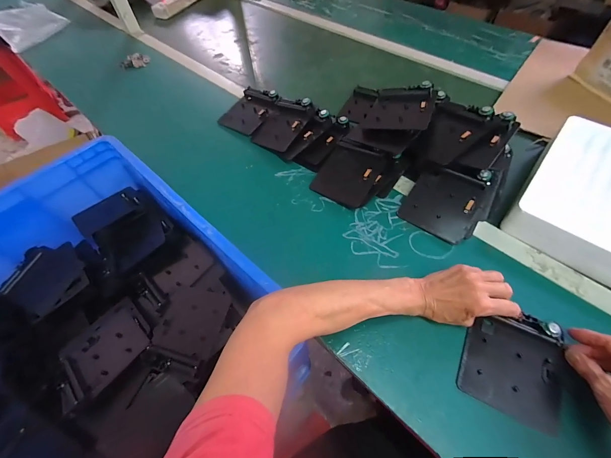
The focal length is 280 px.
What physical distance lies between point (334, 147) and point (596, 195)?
0.477 metres

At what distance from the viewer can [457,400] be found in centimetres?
34.6

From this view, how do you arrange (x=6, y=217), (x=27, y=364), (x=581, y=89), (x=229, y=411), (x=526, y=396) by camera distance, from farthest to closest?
1. (x=581, y=89)
2. (x=6, y=217)
3. (x=27, y=364)
4. (x=526, y=396)
5. (x=229, y=411)

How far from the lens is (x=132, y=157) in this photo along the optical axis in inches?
21.67

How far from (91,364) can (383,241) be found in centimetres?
51.6

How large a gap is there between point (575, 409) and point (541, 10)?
2.005 m

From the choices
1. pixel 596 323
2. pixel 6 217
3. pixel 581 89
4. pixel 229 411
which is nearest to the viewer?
pixel 229 411

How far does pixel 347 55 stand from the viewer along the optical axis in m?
0.827

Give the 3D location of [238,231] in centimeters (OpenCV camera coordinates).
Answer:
(-11.7, 0.5, 49.0)

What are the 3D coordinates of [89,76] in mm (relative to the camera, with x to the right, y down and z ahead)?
(-647, -457, 843)

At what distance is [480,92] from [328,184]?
19.01 inches

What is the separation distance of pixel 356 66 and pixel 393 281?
66.1 centimetres

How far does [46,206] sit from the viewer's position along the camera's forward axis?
1.930 feet

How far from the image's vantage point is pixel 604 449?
30.3 cm

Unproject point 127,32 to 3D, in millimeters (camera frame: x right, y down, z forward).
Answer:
(-632, -698, 1000)

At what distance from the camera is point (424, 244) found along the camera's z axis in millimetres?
462

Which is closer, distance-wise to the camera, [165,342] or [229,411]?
[229,411]

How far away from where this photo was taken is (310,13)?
106.3 centimetres

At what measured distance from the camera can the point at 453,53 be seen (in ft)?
2.783

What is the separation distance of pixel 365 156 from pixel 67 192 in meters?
0.614

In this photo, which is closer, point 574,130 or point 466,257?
point 466,257

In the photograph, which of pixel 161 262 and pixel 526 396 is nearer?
pixel 526 396

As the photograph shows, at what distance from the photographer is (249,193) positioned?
54.6cm
